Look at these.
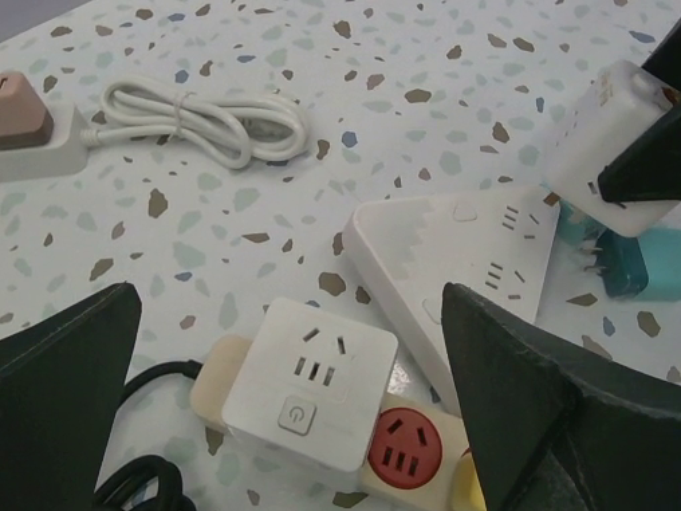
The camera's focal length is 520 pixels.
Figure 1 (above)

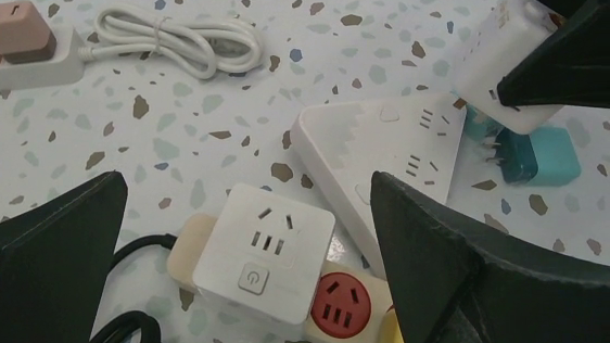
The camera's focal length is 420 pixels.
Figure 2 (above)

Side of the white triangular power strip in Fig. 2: right.
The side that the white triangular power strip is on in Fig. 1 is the right.
